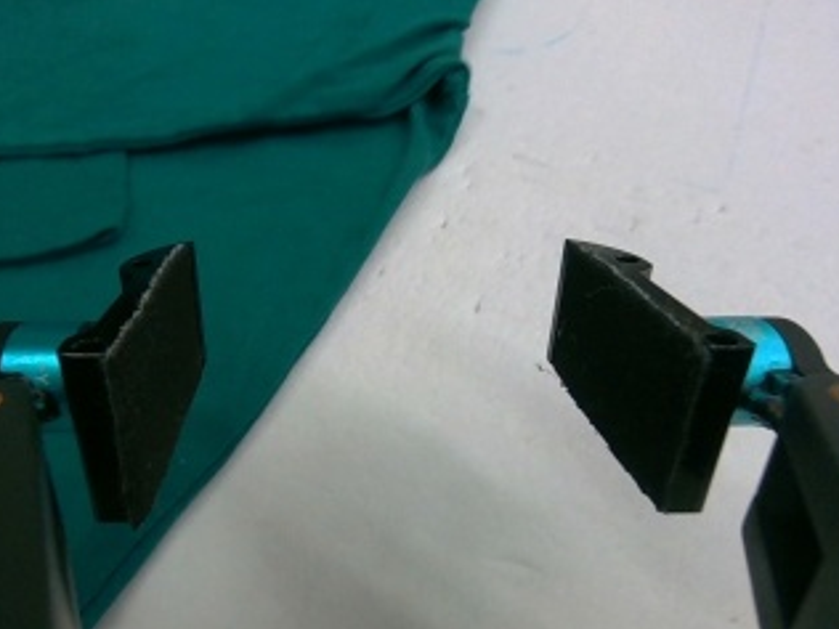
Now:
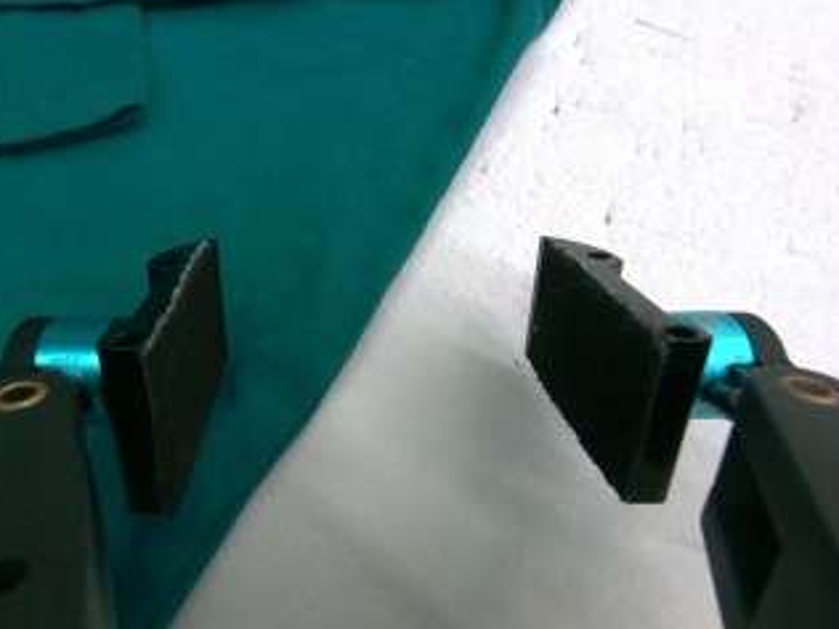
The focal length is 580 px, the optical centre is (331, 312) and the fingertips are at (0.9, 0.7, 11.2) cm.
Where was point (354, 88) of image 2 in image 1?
[283, 212]
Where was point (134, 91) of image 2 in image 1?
[113, 217]
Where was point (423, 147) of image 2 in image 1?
[332, 255]
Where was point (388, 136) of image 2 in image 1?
[305, 248]
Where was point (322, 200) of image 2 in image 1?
[249, 297]
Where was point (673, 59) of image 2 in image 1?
[540, 184]
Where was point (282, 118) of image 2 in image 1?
[226, 235]
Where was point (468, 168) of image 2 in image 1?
[368, 272]
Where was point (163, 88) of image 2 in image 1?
[137, 215]
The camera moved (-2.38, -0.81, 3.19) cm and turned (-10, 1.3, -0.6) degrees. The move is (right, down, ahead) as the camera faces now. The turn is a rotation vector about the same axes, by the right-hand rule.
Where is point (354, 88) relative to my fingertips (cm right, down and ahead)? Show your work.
Same point in image 1: (283, 212)
Lens distortion: small
Corrected for the turn = (283, 212) rotated by (10, -1.3, 0.6) degrees = (269, 102)
Parallax in x = 269 - 354 = -85 px
Pixels from centre = 269 - 331 = -62 px
Depth = (focal length * move right - pixels from centre * move ahead) / parallax = (580 * (-2.38) - (-62) * 3.19) / (-85) = (-1380.4 - (-197.78)) / (-85) = -1182.62 / (-85) = 13.9 cm
Right of the camera = (x - centre x) * depth / focal length = (354 - 331) * 13.9 / 580 = 0.6 cm
Down from the camera = (y - centre y) * depth / focal length = (88 - 312) * 13.9 / 580 = -5.4 cm
Offset = (right, down, depth) - fingertips = (0.6, -5.4, 13.9) - (0.9, 0.7, 11.2) = (-0.3, -6.1, 2.7) cm
Is that point where the fingertips would close? no
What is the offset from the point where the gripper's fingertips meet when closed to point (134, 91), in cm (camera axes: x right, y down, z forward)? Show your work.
Same point in image 1: (113, 217)
Lens distortion: small
Corrected for the turn = (113, 217) rotated by (10, -1.3, 0.6) degrees = (89, 105)
Parallax in x = 89 - 134 = -45 px
Pixels from centre = 89 - 331 = -242 px
Depth = (focal length * move right - pixels from centre * move ahead) / parallax = (580 * (-2.38) - (-242) * 3.19) / (-45) = (-1380.4 - (-771.98)) / (-45) = -608.42 / (-45) = 13.5 cm
Right of the camera = (x - centre x) * depth / focal length = (134 - 331) * 13.5 / 580 = -4.6 cm
Down from the camera = (y - centre y) * depth / focal length = (91 - 312) * 13.5 / 580 = -5.1 cm
Offset = (right, down, depth) - fingertips = (-4.6, -5.1, 13.5) - (0.9, 0.7, 11.2) = (-5.5, -5.8, 2.3) cm
Is that point where the fingertips would close? no
